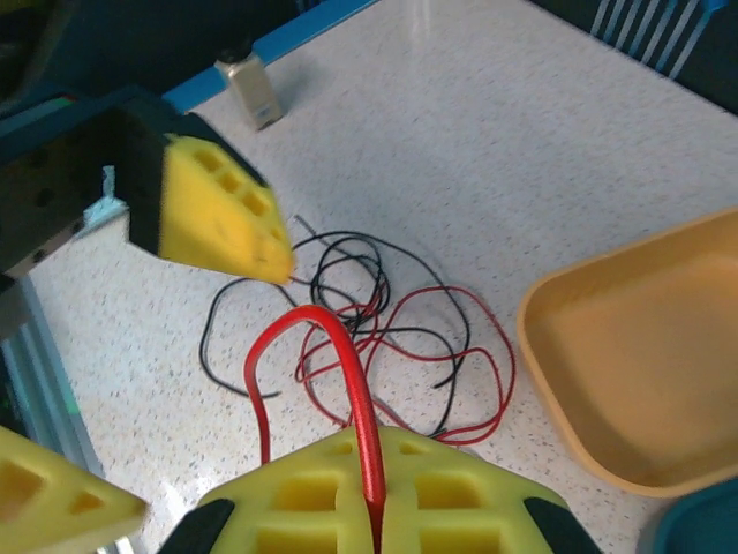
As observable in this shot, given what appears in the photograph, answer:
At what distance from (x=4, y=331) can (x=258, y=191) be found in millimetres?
98

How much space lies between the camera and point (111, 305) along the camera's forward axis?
18.20 inches

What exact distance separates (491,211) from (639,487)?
10.67 inches

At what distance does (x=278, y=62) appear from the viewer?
0.607m

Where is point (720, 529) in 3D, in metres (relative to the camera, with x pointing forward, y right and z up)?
(0.308, 0.240, -0.170)

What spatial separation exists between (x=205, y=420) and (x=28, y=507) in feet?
1.053

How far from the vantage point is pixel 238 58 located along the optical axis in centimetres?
47.4

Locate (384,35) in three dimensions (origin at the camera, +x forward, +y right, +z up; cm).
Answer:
(60.5, 1.9, 33.2)

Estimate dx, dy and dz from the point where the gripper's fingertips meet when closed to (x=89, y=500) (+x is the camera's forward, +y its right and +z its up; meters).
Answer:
(0.006, -0.064, -0.014)

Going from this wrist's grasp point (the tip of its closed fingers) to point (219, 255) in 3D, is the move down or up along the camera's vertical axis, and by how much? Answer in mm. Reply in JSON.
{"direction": "up", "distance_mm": 45}

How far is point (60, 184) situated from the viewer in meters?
0.147

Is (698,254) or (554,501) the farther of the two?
(698,254)

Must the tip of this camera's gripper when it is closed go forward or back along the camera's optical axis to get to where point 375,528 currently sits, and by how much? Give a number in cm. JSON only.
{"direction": "back", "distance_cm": 3.3}

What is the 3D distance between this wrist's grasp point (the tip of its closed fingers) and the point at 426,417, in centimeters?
29.2

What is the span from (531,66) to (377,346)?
15.52 inches

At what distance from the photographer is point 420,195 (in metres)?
0.475

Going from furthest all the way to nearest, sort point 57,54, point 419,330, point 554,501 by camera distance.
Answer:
point 57,54, point 419,330, point 554,501

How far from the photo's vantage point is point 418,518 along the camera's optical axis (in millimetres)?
59

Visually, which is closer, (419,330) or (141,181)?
(141,181)

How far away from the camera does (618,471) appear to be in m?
0.330

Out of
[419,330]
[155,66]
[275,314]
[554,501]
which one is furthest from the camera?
[155,66]

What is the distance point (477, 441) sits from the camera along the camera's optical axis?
35.5 cm

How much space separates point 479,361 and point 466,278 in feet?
0.265

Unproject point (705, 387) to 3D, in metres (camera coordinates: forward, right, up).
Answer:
(0.351, 0.263, -0.083)

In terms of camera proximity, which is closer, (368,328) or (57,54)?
(368,328)

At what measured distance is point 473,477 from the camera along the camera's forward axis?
7.0 cm

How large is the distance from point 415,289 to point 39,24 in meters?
0.350
